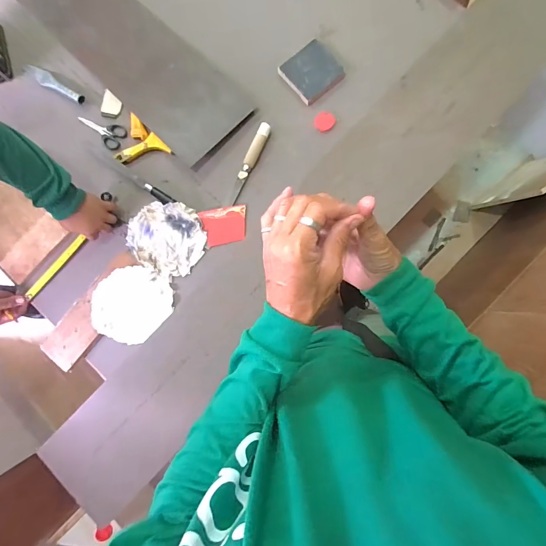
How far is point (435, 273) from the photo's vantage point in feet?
4.503

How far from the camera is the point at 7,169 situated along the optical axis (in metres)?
0.611

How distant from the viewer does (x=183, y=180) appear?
81.1cm

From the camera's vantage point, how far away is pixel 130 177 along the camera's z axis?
810mm

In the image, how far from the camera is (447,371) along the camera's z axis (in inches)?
14.20

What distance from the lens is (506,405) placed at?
13.32 inches

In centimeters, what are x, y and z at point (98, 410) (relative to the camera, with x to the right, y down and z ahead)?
(-38.7, 30.6, 74.1)

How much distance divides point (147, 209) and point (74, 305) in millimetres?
284

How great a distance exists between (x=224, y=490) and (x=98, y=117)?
904 millimetres

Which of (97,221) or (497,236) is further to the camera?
(497,236)

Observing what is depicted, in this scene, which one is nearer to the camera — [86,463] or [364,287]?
[364,287]

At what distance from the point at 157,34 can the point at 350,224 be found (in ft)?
2.902

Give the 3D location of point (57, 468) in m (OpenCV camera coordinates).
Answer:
(-0.466, 0.422, 0.721)

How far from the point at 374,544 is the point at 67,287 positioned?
85.2 cm

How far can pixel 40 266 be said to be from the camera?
80.0 centimetres

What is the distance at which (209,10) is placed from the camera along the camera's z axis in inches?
35.20

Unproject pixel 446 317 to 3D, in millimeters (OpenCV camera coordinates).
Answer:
(189, 49, 365)

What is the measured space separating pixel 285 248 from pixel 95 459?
28.38 inches

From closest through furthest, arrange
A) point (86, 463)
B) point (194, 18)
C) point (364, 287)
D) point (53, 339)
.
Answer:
point (364, 287)
point (86, 463)
point (53, 339)
point (194, 18)

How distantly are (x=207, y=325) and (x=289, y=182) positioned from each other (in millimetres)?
379

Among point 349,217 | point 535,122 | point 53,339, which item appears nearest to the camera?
point 349,217

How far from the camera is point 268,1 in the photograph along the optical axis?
2.966 ft

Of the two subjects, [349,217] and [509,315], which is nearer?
[349,217]
